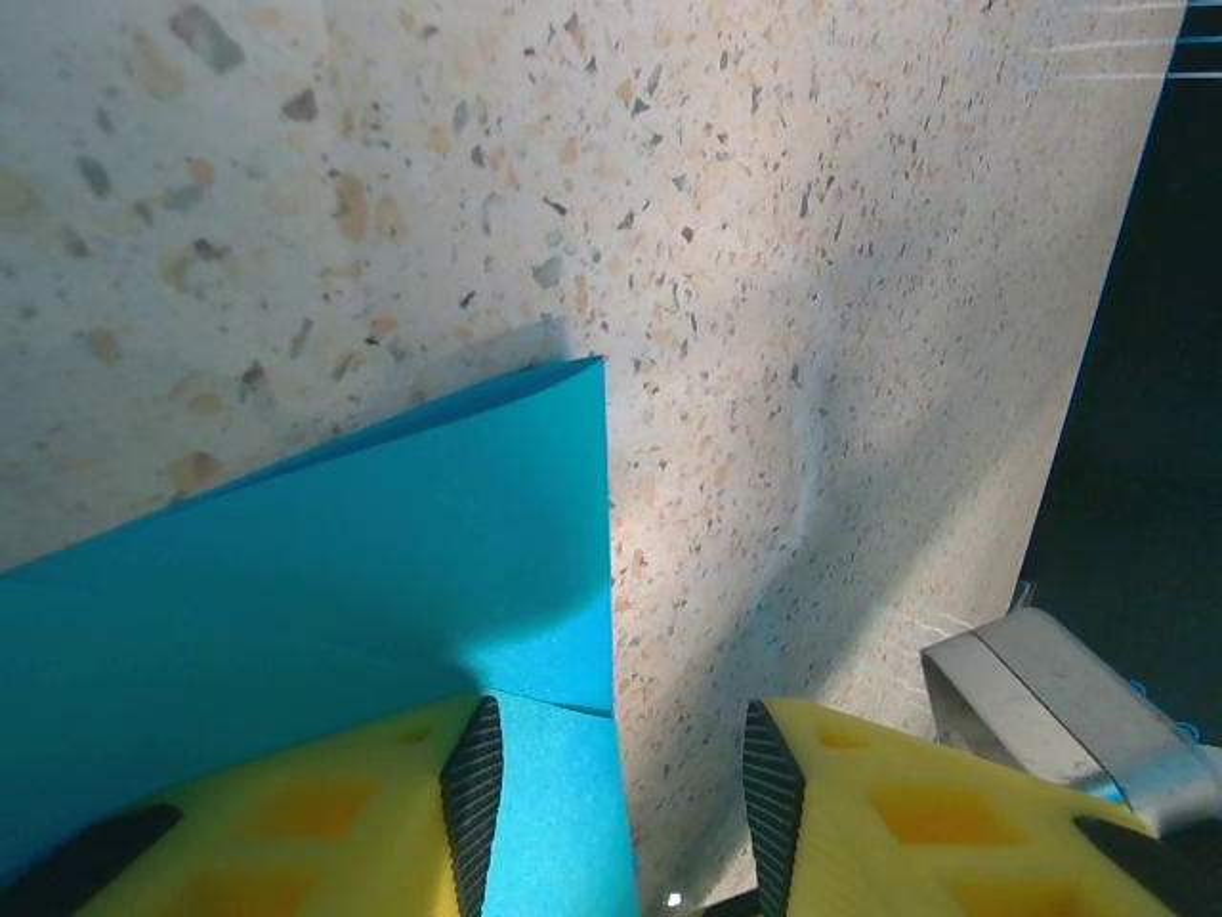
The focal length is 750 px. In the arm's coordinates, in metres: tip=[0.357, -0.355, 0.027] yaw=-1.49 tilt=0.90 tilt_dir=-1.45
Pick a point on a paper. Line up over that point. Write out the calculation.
Paper: at (384, 554)
Where the gripper would land: (541, 682)
Offset right in the picture: about -0.019 m
Offset up in the picture: about 0.030 m
Picture right, in the arm's axes = (cos(yaw), sin(yaw)) = (cos(-1.49), sin(-1.49)) = (0.081, -0.997)
Picture up, in the arm's axes = (-sin(yaw), cos(yaw)) = (0.997, 0.081)
Move = offset right * picture right + offset up * picture up = -0.019 * (0.081, -0.997) + 0.030 * (0.997, 0.081) = (0.028, 0.021) m
Target = tip + move = (0.357, -0.355) + (0.028, 0.021) = (0.385, -0.334) m
Distance to move = sqrt(0.028^2 + 0.021^2) = 0.035 m
Lined up to begin with (within 0.02 m)? 0.035 >= 0.02, so no
